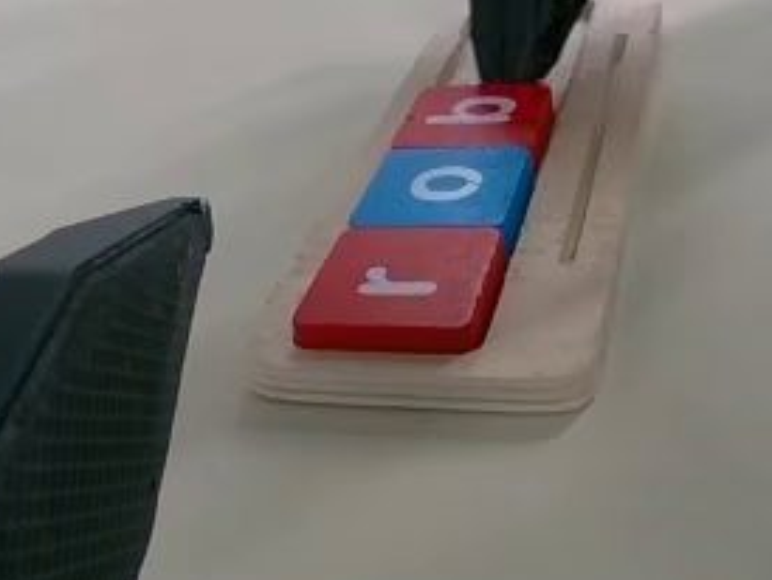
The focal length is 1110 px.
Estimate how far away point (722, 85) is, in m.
0.26
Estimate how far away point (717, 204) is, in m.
0.23
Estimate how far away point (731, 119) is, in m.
0.25
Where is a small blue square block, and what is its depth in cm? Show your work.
Location: (421, 190)
Endpoints: (372, 179), (529, 198)
Size in the image = √((529 − 372)² + (198 − 179)²) = 158 px
True size ≈ 3.1 cm
Depth = focal length × true size / size in the image = 1110 × 3.1 / 158 = 21.8 cm
